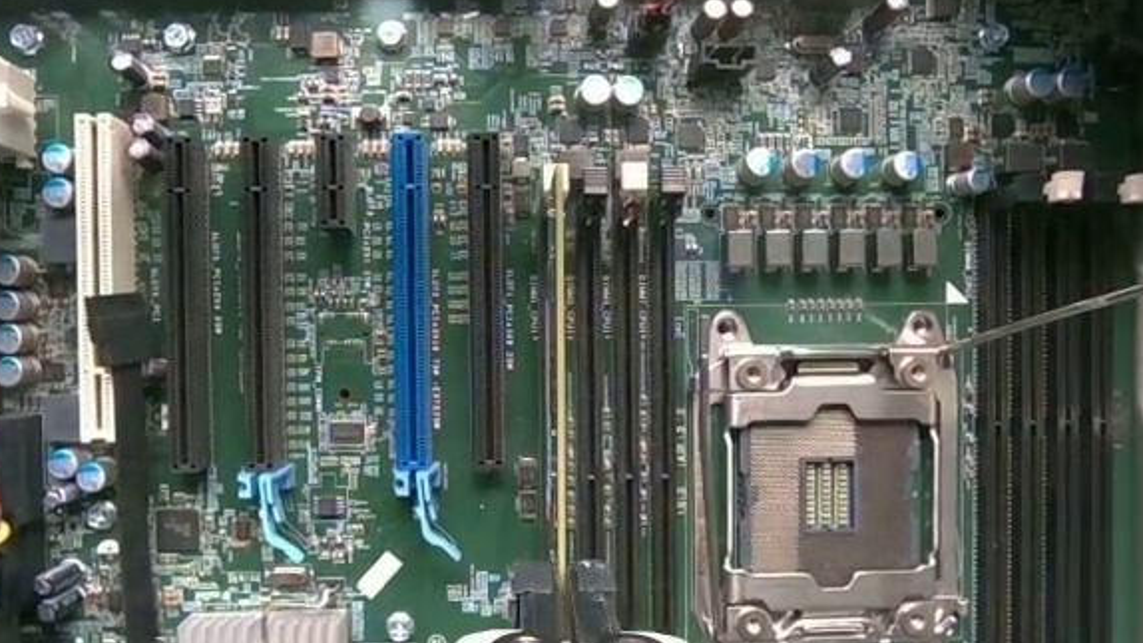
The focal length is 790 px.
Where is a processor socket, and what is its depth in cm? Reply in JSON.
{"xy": [837, 438], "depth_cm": 21.8}
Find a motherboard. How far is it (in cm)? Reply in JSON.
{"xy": [500, 335], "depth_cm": 21.4}
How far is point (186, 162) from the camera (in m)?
0.208
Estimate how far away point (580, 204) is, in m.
0.210
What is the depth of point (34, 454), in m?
0.210
